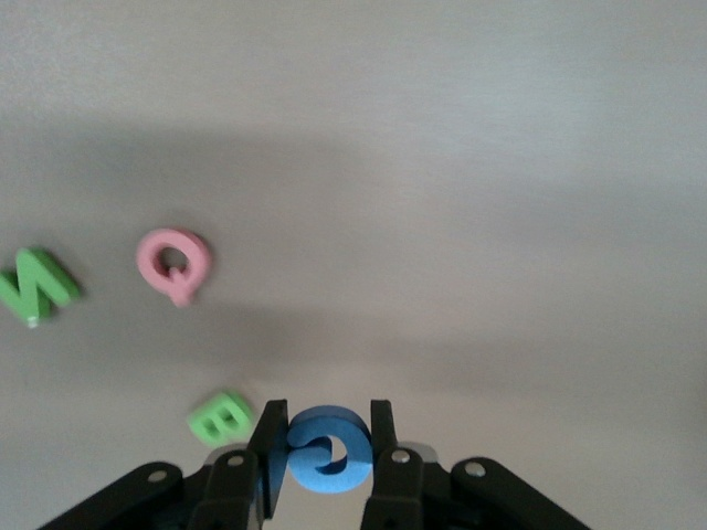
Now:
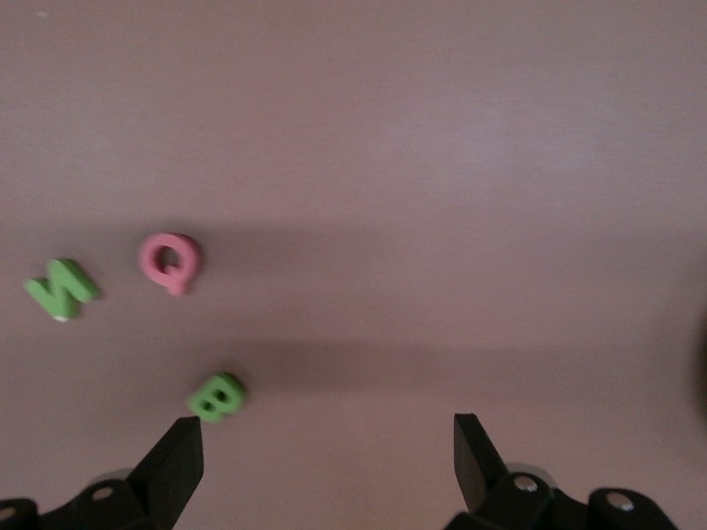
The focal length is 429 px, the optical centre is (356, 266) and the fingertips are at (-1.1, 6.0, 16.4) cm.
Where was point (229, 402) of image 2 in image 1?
[236, 426]
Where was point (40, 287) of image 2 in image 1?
[5, 284]
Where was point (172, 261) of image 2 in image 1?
[177, 263]
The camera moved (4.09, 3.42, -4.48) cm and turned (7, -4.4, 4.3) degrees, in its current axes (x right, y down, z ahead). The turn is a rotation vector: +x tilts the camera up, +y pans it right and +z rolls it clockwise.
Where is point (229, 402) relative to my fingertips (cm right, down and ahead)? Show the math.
Same point in image 1: (236, 426)
Lens distortion: small
Without the rotation = (236, 426) rotated by (-7, 4.4, -4.3) degrees = (280, 493)
Shift in y = 493 - 402 = 91 px
Pixels from centre = 493 - 266 = 227 px
Depth = (focal length × move down - pixels from centre × move ahead) / shift = (429 × 3.42 - 227 × (-4.48)) / 91 = (1467.18 - (-1016.96)) / 91 = 2484.14 / 91 = 27.3 cm
Right of the camera = (x - centre x) × depth / focal length = (229 - 356) × 27.3 / 429 = -8.1 cm
Down from the camera = (y - centre y) × depth / focal length = (402 - 266) × 27.3 / 429 = 8.7 cm
Offset = (right, down, depth) - fingertips = (-8.1, 8.7, 27.3) - (-1.1, 6.0, 16.4) = (-7.0, 2.7, 10.9) cm
Would closing now pinch that exact spot? no
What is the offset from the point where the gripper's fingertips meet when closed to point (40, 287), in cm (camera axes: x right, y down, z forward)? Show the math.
Same point in image 1: (5, 284)
Lens distortion: small
Without the rotation = (5, 284) rotated by (-7, 4.4, -4.3) degrees = (56, 359)
Shift in y = 359 - 287 = 72 px
Pixels from centre = 359 - 266 = 93 px
Depth = (focal length × move down - pixels from centre × move ahead) / shift = (429 × 3.42 - 93 × (-4.48)) / 72 = (1467.18 - (-416.64)) / 72 = 1883.82 / 72 = 26.2 cm
Right of the camera ≈ -19.5 cm
Down from the camera ≈ 1.3 cm
Offset = (right, down, depth) - fingertips = (-19.5, 1.3, 26.2) - (-1.1, 6.0, 16.4) = (-18.4, -4.7, 9.8) cm
Would closing now pinch that exact spot? no
